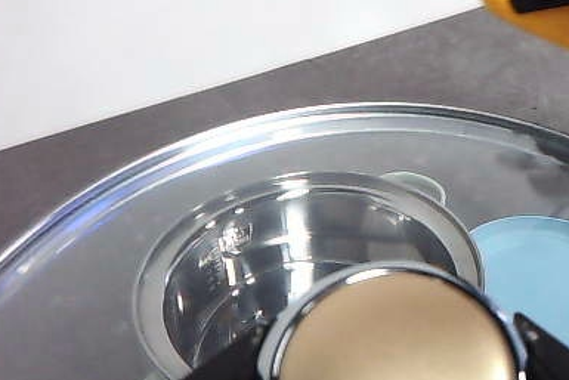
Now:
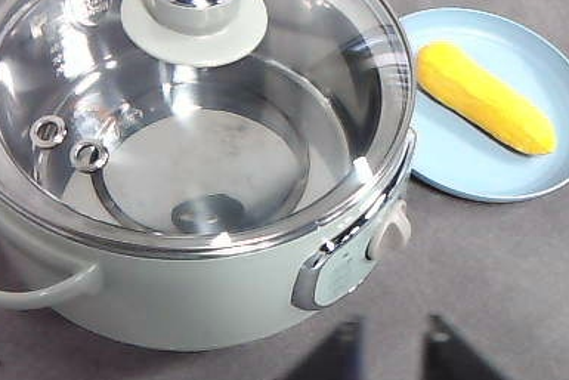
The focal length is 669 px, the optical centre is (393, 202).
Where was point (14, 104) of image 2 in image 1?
[180, 314]
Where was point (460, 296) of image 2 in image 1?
out of view
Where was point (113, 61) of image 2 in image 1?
[252, 278]
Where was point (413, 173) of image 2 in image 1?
hidden
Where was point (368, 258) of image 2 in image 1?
out of view
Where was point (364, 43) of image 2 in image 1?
[443, 247]
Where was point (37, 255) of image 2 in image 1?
out of view
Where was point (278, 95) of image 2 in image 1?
hidden
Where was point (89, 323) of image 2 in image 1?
out of view
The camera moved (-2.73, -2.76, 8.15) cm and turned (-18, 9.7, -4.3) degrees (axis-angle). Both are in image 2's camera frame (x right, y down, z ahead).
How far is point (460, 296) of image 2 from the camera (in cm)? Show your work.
Same point in image 1: out of view, so can't triangulate
Depth by eye ~ 47.1 cm
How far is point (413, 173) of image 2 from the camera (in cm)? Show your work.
Same point in image 1: hidden, so can't triangulate
Depth by eye ~ 50.9 cm
